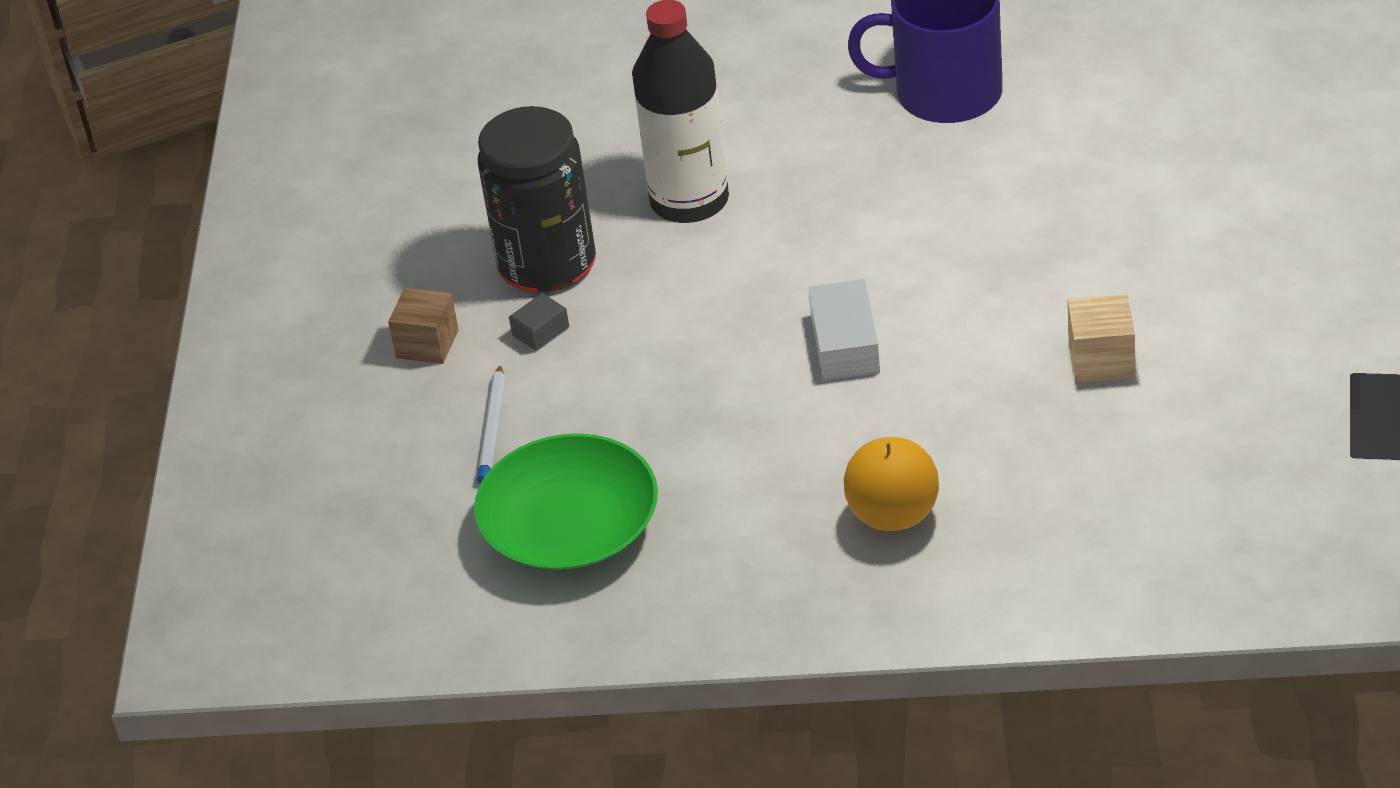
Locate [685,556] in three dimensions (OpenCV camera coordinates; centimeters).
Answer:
(-1.0, 11.5, 227.3)

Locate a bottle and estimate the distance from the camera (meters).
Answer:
(679, 119), 2.454 meters

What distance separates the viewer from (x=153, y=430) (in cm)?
374.7

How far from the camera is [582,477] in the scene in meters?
2.33

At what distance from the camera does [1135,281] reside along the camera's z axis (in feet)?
7.98

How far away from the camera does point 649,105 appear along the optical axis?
2453mm

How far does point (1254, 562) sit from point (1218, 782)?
3.486 ft

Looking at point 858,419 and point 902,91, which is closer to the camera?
point 858,419

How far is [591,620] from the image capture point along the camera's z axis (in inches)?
88.12

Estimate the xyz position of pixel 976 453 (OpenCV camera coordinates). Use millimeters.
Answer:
(199, 43, 2319)

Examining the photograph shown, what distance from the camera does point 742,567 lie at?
2261mm

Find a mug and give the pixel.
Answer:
(939, 56)

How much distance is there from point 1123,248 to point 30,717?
1505 mm

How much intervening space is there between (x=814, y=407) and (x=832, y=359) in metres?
0.04

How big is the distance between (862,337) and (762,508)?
6.38 inches

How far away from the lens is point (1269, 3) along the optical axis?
2.65 m

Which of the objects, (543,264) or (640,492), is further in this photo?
(543,264)

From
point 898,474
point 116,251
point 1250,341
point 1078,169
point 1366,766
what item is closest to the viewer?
point 898,474

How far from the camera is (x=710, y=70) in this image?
8.042ft
